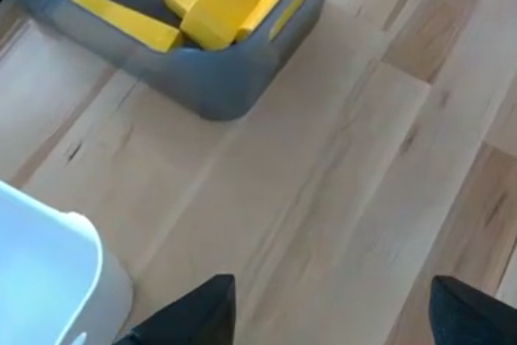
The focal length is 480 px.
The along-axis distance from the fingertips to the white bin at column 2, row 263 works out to 133 mm.
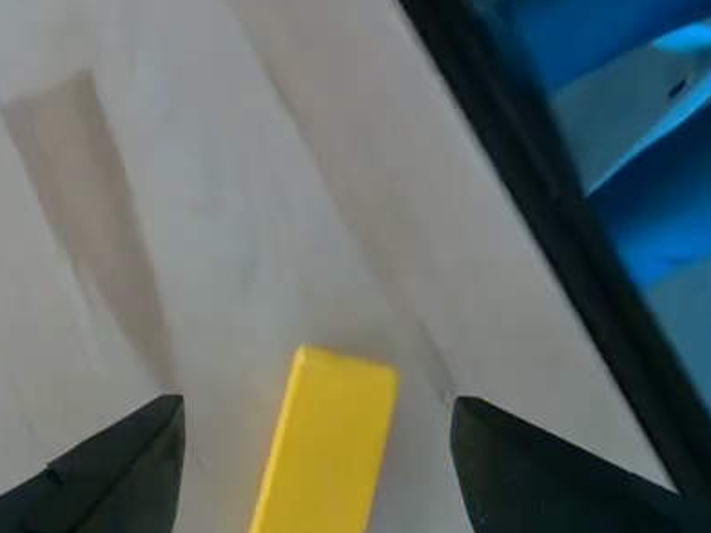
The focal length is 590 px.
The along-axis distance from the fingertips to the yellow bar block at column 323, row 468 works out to 36 mm.
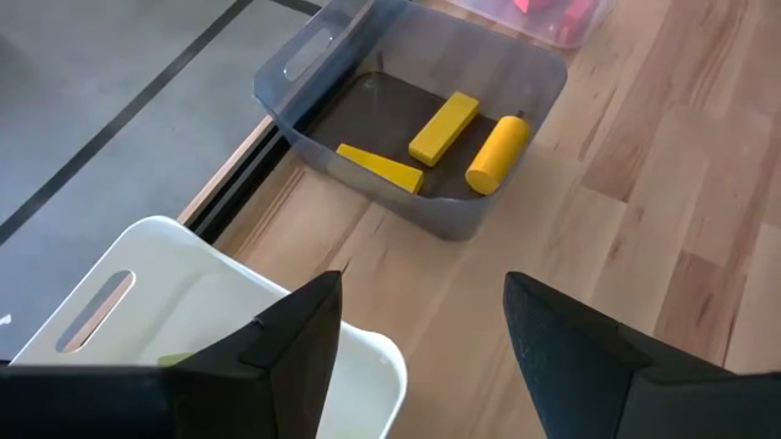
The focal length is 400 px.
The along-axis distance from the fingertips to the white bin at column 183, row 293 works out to 165 mm.
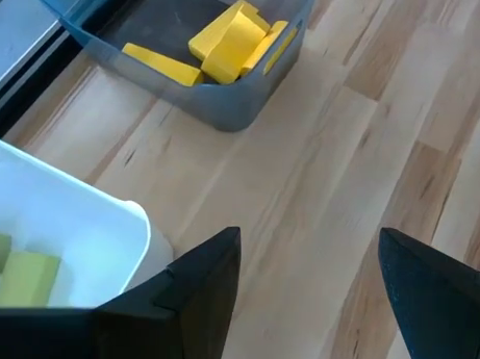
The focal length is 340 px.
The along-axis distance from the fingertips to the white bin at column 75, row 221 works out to 139 mm.
